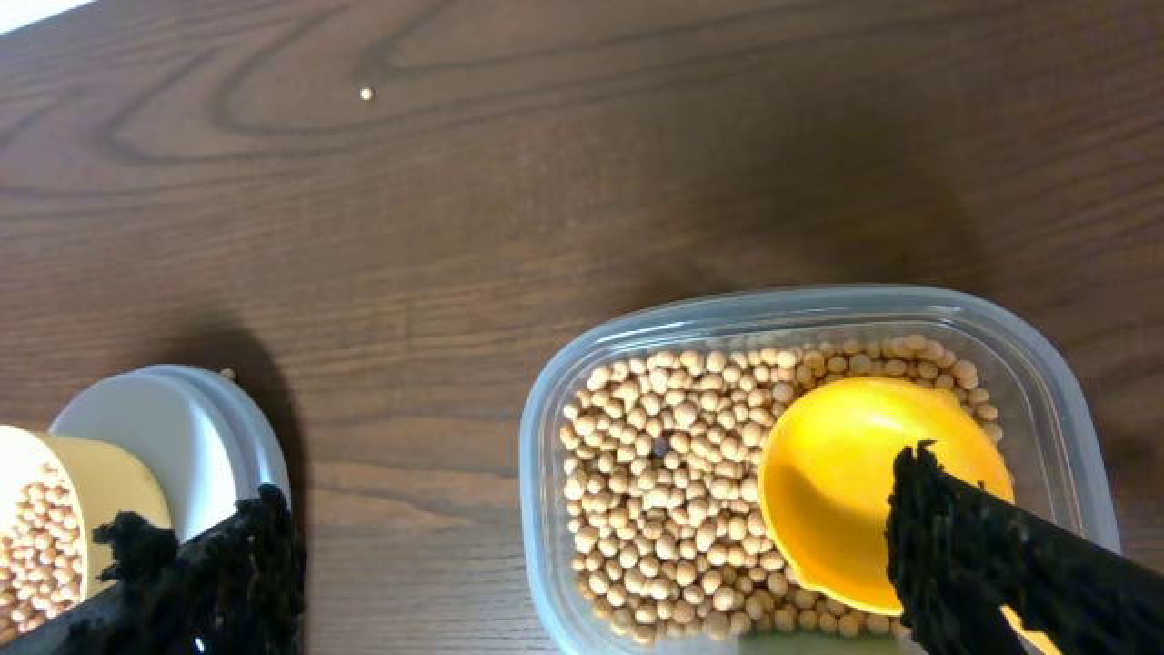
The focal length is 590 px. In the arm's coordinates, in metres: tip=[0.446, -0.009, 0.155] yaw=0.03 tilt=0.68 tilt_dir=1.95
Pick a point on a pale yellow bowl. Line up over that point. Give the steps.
Pale yellow bowl: at (111, 479)
Going straight down, the gripper lands at: (666, 492)
Gap right in the image ≈ -0.230 m
Gap up in the image ≈ 0.001 m
Image right, in the arm's axes = (cos(yaw), sin(yaw)) = (cos(0.03), sin(0.03)) = (1.000, 0.030)
Image up, in the arm's axes = (-sin(yaw), cos(yaw)) = (-0.030, 1.000)
Move = gap right × image right + gap up × image up = -0.230 × (1.000, 0.030) + 0.001 × (-0.030, 1.000) = (-0.230, -0.006) m
Target = tip + move = (0.446, -0.009) + (-0.230, -0.006) = (0.216, -0.015) m
Distance to move = √((-0.230)² + (-0.006)²) = 0.230 m
Lined up before the move (within 0.02 m)? 0.230 ≥ 0.02, so no
